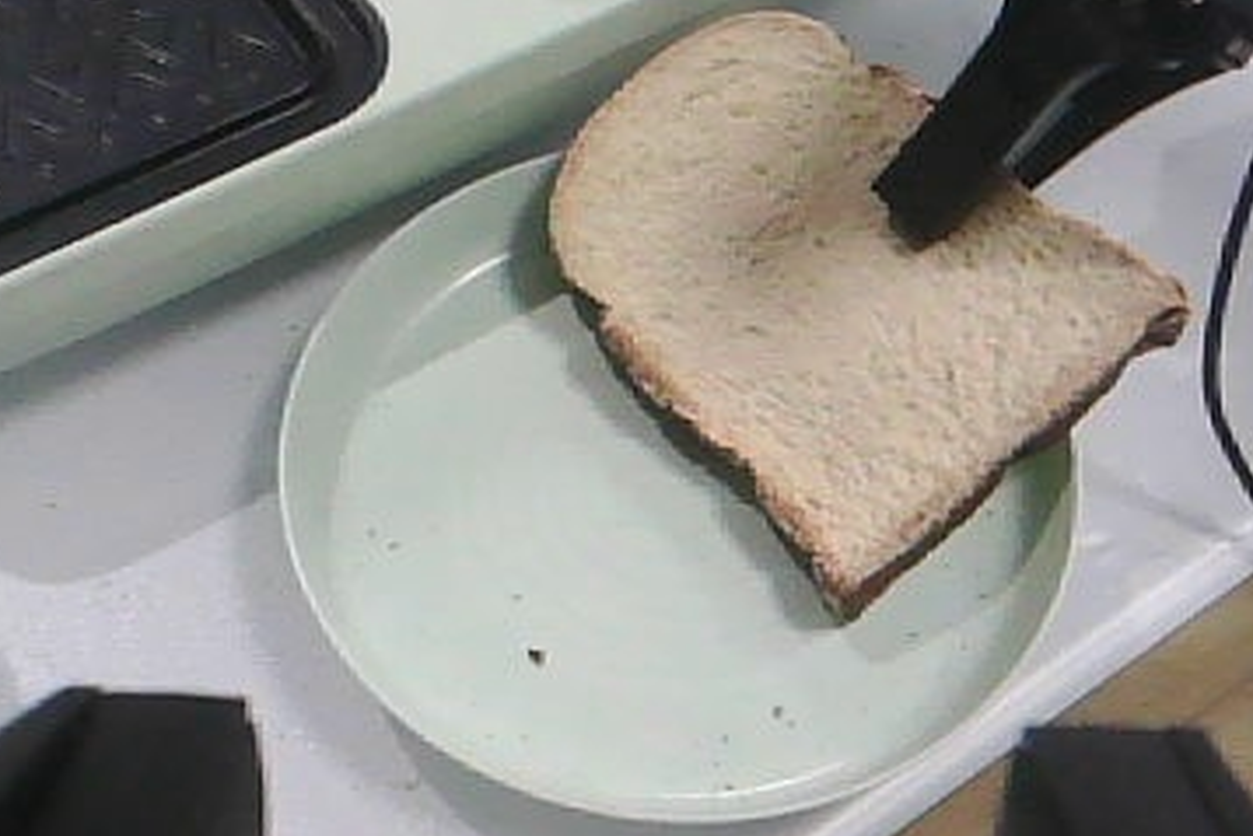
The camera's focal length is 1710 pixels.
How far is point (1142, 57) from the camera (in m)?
0.37
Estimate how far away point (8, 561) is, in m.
0.40
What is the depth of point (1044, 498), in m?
0.41
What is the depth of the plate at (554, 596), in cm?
39.4
